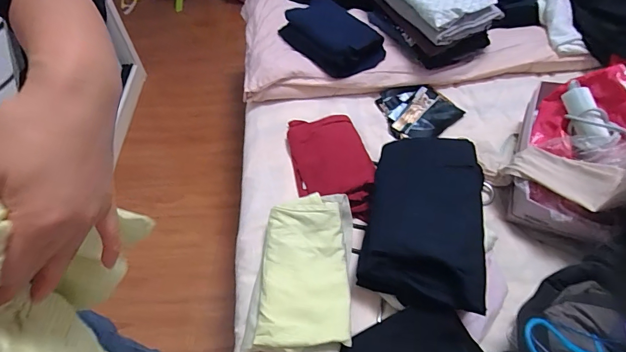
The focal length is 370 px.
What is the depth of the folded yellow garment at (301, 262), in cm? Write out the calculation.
Endpoints: (301, 197), (301, 347)
Physical span ≈ 25.8 cm
Span in the image = 347 - 197 = 150 px
Depth = focal length × physical span / span in the image = 370 × 25.8 / 150 = 63.6 cm
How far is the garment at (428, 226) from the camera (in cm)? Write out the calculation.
Endpoints: (420, 138), (420, 307)
Physical span ≈ 30.4 cm
Span in the image = 307 - 138 = 169 px
Depth = focal length × physical span / span in the image = 370 × 30.4 / 169 = 66.6 cm
